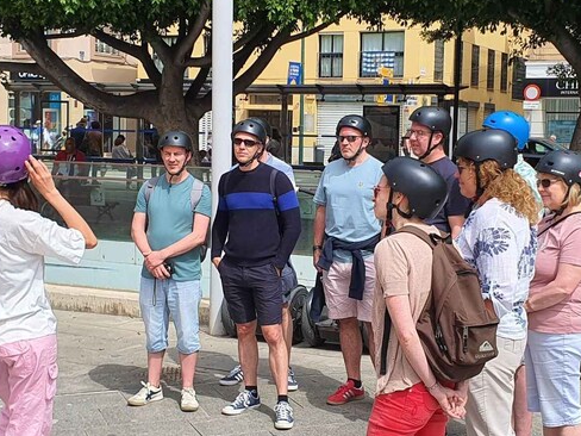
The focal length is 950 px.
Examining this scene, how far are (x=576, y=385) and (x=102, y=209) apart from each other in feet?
23.8

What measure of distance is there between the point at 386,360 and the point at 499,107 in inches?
1771

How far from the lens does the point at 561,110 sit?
37.0m

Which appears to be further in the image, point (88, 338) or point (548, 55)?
point (548, 55)

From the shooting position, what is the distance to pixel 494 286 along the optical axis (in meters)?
3.91

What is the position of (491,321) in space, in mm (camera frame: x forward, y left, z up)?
(3474, -730, -374)

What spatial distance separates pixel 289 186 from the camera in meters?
5.88

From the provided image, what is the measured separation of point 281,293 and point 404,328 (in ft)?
8.26

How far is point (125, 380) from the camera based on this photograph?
267 inches

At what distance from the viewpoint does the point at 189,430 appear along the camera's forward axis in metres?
5.59

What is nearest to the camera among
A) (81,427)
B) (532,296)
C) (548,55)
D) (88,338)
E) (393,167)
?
(393,167)

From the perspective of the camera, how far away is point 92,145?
79.5 ft

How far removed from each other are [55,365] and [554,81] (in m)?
33.8

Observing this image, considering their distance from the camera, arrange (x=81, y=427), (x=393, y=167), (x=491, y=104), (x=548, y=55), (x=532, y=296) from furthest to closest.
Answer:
(x=491, y=104) → (x=548, y=55) → (x=81, y=427) → (x=532, y=296) → (x=393, y=167)

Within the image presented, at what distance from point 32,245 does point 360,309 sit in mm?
2600

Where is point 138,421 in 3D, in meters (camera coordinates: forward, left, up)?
(5.76, 0.92, -1.23)

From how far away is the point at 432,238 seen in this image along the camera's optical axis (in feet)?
11.5

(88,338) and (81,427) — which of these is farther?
(88,338)

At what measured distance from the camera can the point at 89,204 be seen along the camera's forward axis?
10.7 meters

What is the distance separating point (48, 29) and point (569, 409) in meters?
13.3

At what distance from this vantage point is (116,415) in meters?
5.89

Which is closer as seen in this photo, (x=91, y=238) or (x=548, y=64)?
(x=91, y=238)

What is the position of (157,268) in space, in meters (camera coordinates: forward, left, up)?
(5.84, 0.82, -0.31)
